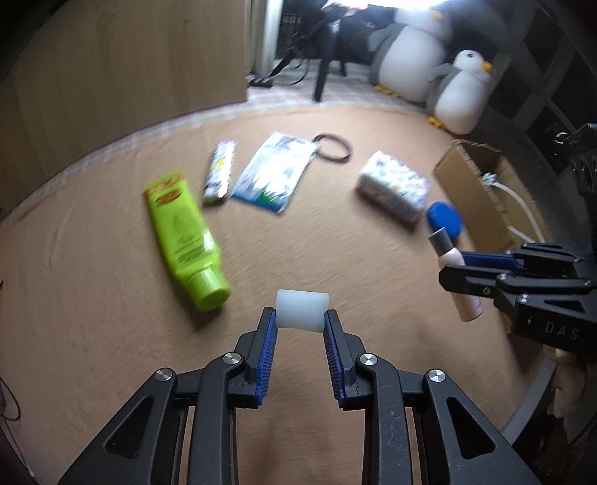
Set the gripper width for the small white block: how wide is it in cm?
2.6 cm
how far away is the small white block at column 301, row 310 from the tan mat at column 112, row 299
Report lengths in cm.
17.3 cm
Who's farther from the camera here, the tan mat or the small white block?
the tan mat
